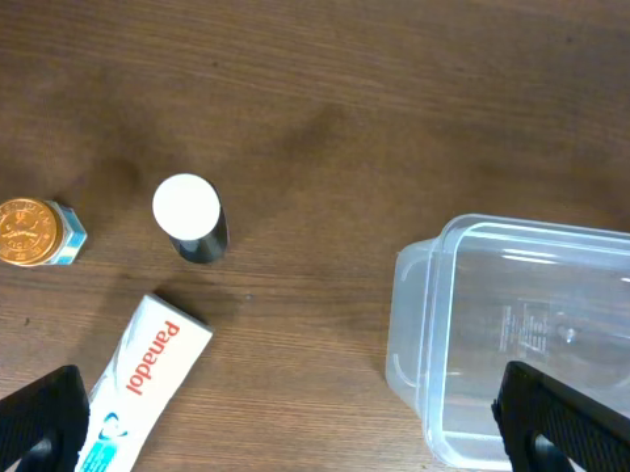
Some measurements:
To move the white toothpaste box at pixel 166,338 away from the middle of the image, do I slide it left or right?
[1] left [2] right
1
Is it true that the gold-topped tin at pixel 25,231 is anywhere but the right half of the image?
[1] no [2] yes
2
